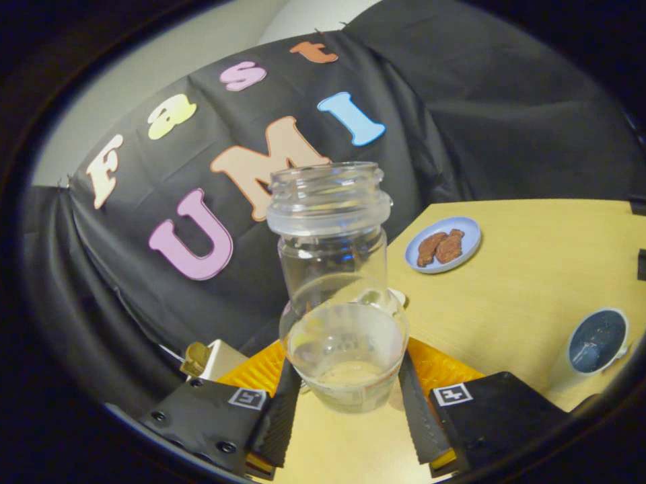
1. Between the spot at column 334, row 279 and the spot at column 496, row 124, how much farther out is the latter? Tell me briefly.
Around 463 mm, I think.
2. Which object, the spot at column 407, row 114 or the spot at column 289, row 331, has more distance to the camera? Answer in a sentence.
I'd go with the spot at column 407, row 114.
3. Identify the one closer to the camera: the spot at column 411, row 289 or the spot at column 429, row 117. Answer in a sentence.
I'd say the spot at column 411, row 289.
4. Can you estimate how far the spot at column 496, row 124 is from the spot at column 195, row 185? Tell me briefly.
Best guess: 1137 mm.
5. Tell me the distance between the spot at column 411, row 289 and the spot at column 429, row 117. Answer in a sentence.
It comes to 868 mm.
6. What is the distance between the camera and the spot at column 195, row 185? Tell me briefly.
615 mm from the camera.
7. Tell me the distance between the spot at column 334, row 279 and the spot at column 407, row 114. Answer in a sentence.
It comes to 978 mm.
